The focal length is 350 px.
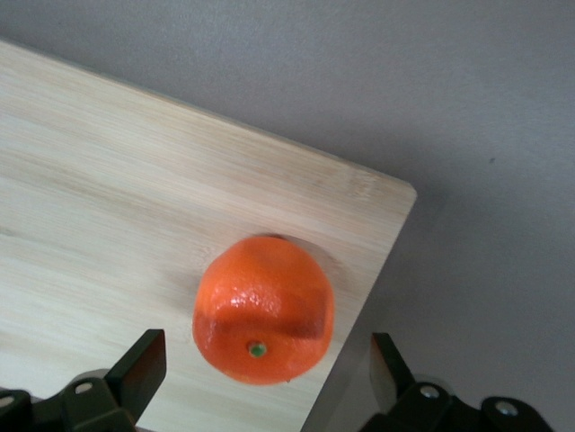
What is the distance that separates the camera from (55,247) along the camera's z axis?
21.3cm

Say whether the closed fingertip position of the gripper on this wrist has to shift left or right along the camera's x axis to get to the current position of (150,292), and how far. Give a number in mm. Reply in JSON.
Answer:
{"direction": "left", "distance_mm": 79}

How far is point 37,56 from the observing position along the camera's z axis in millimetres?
178

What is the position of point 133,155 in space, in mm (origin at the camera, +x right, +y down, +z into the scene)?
(-87, -36, 191)

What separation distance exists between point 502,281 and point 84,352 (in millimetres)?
286

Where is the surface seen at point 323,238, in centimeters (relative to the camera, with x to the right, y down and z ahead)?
(2.0, 1.1, 20.3)

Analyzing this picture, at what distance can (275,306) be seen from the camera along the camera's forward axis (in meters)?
0.161

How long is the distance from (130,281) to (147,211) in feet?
0.162

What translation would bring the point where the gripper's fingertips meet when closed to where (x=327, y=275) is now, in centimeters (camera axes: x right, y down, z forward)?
(3.3, -2.8, 4.7)

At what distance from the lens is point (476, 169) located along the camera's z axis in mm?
199

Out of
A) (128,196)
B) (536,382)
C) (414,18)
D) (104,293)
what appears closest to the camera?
(414,18)

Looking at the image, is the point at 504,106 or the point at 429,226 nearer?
the point at 504,106

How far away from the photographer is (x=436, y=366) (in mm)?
248

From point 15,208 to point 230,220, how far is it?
0.423 ft

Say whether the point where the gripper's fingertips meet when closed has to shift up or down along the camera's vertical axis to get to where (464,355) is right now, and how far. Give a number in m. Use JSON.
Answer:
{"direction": "down", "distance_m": 0.034}

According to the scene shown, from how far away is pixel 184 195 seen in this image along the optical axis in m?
0.198

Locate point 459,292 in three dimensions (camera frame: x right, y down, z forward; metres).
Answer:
(0.111, 0.047, 0.226)

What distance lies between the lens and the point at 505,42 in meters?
0.176

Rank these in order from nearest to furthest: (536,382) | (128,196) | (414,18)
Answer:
1. (414,18)
2. (128,196)
3. (536,382)

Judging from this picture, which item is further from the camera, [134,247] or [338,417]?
[338,417]

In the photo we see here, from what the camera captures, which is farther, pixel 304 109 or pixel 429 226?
pixel 429 226

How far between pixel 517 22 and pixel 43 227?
28.4 cm

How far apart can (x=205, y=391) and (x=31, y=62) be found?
22.8cm

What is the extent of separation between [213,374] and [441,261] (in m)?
0.172

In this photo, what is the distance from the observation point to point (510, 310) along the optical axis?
0.229 metres

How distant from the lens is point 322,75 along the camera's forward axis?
0.185m

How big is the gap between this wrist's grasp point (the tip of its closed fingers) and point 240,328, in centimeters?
1.7
